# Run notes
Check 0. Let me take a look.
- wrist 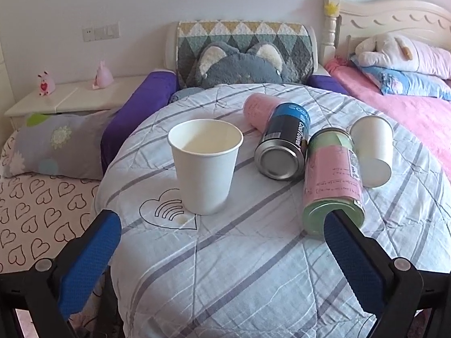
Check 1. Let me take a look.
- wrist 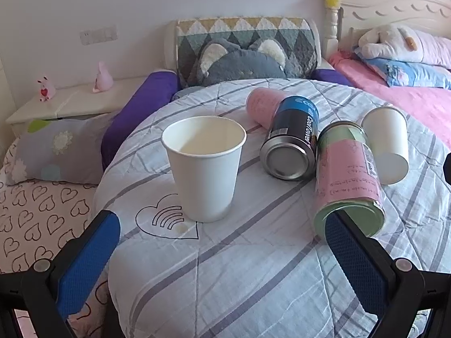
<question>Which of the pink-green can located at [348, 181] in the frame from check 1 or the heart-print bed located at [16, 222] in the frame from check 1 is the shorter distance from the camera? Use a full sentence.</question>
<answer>Between the pink-green can located at [348, 181] in the frame from check 1 and the heart-print bed located at [16, 222] in the frame from check 1, the one closer to the camera is the pink-green can.</answer>
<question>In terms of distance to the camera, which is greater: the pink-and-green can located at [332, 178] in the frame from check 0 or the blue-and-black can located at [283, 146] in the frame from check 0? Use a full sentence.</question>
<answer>Of the pink-and-green can located at [332, 178] in the frame from check 0 and the blue-and-black can located at [283, 146] in the frame from check 0, the one farther from the camera is the blue-and-black can.</answer>
